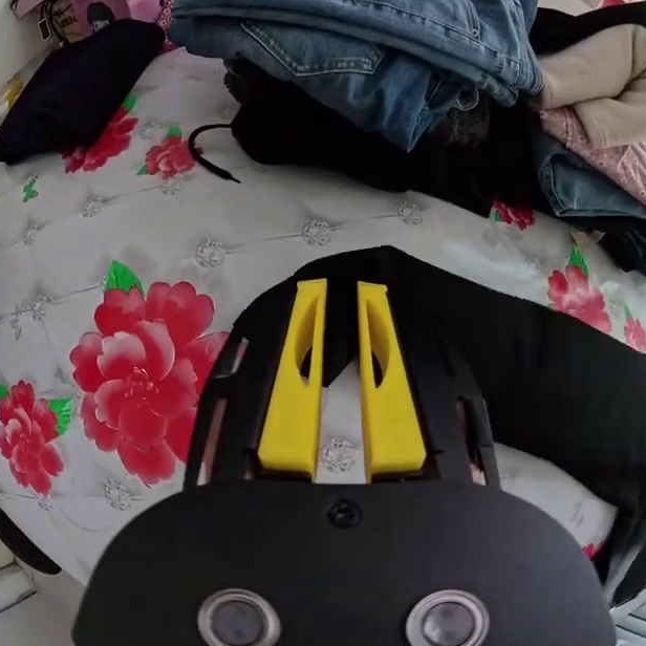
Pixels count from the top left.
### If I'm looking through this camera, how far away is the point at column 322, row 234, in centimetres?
27.2 cm

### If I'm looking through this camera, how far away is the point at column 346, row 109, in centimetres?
18.9 cm

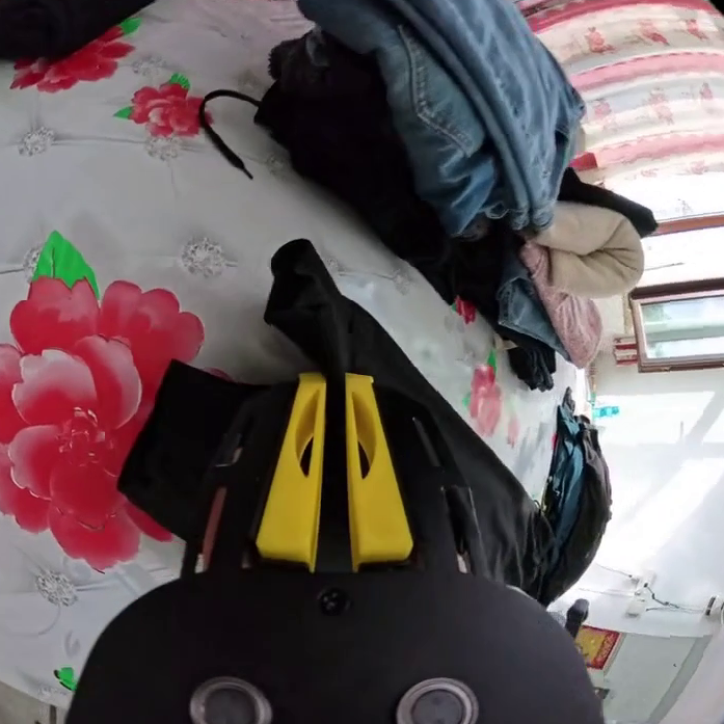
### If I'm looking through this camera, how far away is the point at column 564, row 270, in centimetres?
34.8 cm

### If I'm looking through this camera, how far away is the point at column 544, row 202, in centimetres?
24.2 cm

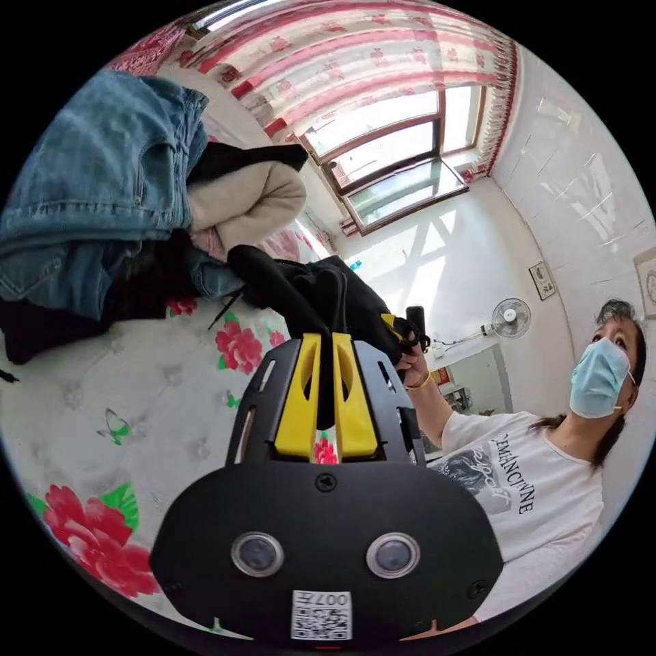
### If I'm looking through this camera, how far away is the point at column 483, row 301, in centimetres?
160.4 cm

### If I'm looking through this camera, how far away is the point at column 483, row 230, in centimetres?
152.9 cm

